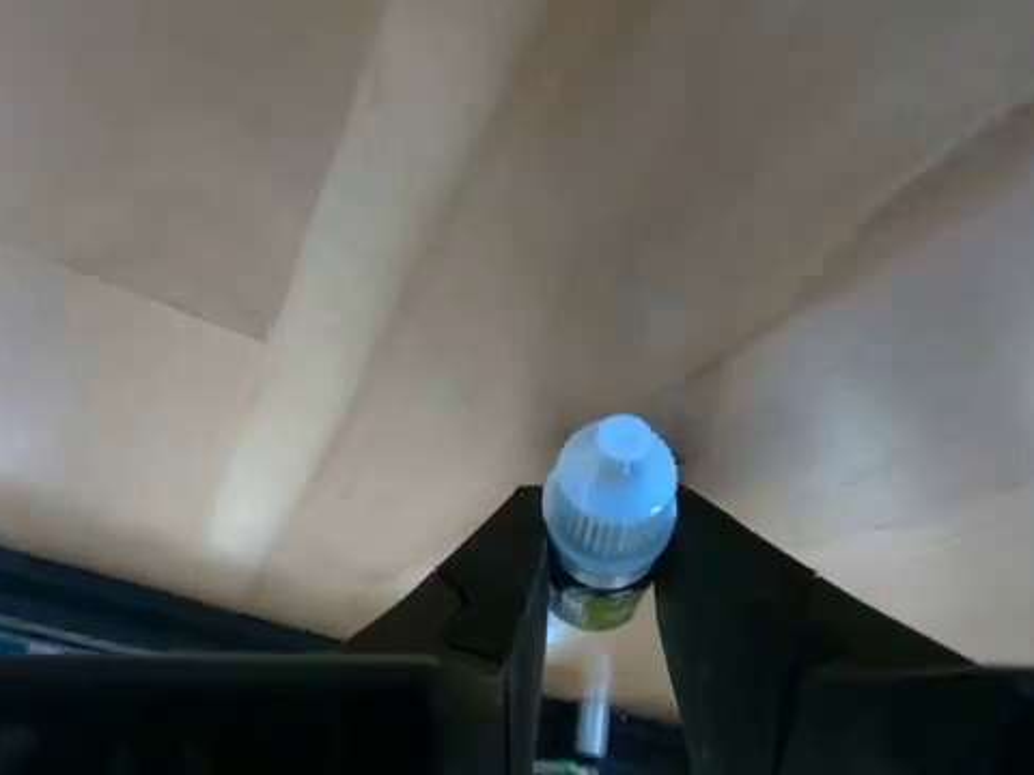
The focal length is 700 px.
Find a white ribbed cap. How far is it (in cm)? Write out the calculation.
Pixel: (610, 483)
Edges: (543, 502), (673, 502)
Apparent size = 673 - 543 = 130 px
Physical size ≈ 1.6 cm
Depth = focal length * physical size / apparent size = 700 * 1.6 / 130 = 8.6 cm
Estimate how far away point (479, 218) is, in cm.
6.7
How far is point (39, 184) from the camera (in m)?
0.07
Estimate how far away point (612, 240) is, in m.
0.07
